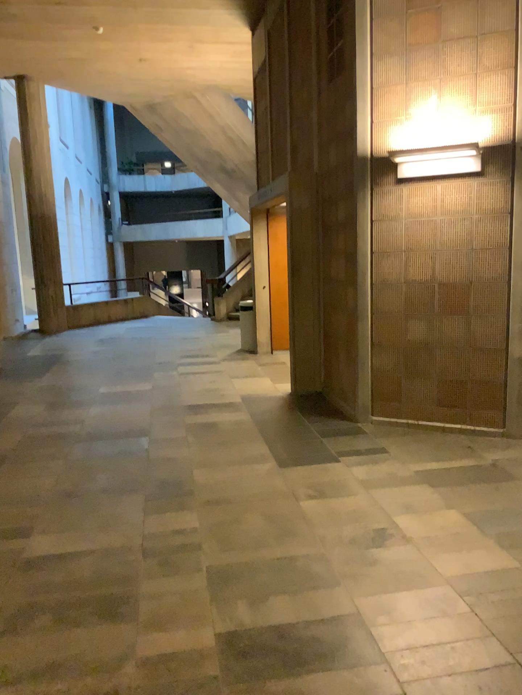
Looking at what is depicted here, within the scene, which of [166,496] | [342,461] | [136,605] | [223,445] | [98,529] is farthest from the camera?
[223,445]

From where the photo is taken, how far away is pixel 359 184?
15.2 feet

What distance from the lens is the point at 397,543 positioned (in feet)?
9.47

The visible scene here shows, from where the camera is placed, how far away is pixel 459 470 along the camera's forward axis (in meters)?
3.79

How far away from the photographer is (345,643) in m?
2.18

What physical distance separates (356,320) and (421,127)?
1578mm

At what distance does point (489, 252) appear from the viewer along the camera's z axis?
4.33 metres

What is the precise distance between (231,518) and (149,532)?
45 centimetres

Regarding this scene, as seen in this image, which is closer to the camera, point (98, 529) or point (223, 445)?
point (98, 529)

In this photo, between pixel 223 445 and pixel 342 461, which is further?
pixel 223 445

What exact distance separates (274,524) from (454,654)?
1.21 m

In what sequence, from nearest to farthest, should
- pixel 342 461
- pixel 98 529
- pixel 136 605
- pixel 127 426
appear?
pixel 136 605, pixel 98 529, pixel 342 461, pixel 127 426

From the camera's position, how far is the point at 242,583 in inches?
102

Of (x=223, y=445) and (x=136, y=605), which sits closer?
(x=136, y=605)

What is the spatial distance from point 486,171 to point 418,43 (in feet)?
3.56

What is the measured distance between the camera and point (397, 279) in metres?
4.67

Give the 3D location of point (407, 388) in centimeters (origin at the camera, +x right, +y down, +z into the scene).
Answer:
(122, 40, 477)

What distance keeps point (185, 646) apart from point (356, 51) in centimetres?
418

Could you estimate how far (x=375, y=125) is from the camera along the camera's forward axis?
451 cm

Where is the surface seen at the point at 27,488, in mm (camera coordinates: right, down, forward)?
(-1491, 955, 3697)

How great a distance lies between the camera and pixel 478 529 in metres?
2.99

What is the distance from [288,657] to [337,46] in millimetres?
4459

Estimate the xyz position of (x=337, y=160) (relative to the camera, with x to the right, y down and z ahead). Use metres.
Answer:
(0.66, -1.54, 4.95)
